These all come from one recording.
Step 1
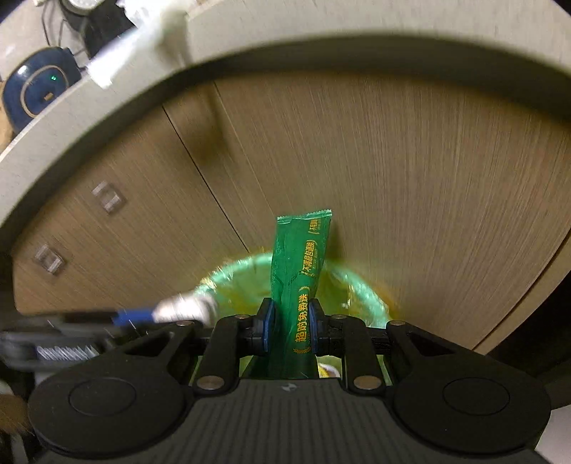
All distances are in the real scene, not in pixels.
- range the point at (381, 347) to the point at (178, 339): 67mm
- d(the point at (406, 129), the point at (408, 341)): 137mm
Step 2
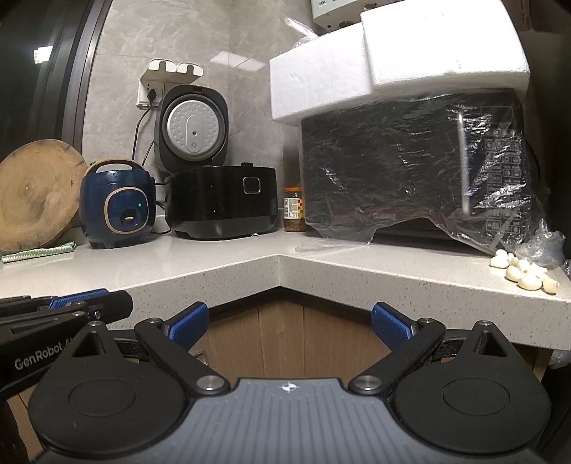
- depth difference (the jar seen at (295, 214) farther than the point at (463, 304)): 452mm
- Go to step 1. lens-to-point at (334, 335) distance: 92mm
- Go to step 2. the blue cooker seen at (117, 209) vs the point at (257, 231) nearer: the blue cooker seen at (117, 209)
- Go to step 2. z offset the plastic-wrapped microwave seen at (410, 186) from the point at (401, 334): 300mm
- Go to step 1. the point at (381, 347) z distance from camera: 82mm
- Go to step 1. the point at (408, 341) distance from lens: 73mm
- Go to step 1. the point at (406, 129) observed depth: 152mm
